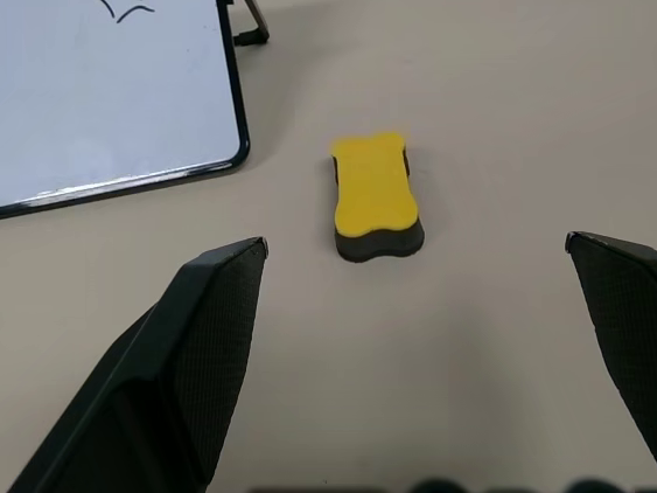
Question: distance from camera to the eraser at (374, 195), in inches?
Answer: 7.4

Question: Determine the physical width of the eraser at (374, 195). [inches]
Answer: 1.2

